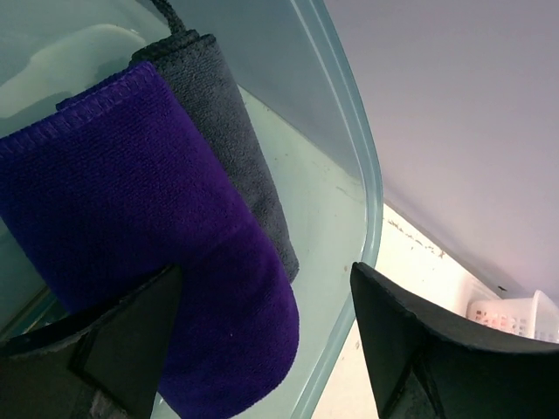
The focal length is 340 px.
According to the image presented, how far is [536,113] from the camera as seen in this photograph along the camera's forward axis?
22.0 centimetres

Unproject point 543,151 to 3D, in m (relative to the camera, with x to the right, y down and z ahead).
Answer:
(0.196, -0.046, 0.255)

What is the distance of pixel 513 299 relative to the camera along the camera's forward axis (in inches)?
22.07

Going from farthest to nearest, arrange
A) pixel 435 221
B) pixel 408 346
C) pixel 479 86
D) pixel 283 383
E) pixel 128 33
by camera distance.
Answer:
pixel 435 221, pixel 283 383, pixel 479 86, pixel 128 33, pixel 408 346

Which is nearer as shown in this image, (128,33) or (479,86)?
(128,33)

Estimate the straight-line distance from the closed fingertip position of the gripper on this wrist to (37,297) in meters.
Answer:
0.108

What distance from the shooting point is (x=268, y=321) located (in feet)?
0.532

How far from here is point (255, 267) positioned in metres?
0.156

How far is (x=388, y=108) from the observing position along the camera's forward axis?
250 mm

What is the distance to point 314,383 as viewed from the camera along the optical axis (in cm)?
31.0

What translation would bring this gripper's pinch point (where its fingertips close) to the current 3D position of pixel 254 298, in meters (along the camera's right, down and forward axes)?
(-0.006, 0.015, 0.009)

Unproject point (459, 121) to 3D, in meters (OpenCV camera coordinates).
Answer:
(0.126, -0.065, 0.243)

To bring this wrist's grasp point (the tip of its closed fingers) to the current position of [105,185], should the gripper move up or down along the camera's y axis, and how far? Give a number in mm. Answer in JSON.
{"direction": "up", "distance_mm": 33}

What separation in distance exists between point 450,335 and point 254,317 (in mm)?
101

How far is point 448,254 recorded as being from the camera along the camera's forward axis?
54.4 cm

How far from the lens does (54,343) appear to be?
7.1cm

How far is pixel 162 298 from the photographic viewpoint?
0.124 m

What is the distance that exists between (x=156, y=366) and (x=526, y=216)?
401 millimetres

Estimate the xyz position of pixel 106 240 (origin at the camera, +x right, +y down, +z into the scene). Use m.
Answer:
(-0.062, 0.010, 0.117)

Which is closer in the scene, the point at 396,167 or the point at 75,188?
the point at 75,188

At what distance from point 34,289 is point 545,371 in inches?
7.36

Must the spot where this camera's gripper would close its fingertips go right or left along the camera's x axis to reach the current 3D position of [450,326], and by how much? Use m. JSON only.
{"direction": "right", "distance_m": 0.048}

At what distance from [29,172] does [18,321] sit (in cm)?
9.0

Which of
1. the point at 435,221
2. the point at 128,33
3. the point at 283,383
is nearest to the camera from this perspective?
the point at 128,33

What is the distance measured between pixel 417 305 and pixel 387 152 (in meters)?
0.239

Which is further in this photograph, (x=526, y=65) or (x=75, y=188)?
(x=526, y=65)

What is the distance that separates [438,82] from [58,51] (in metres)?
0.210
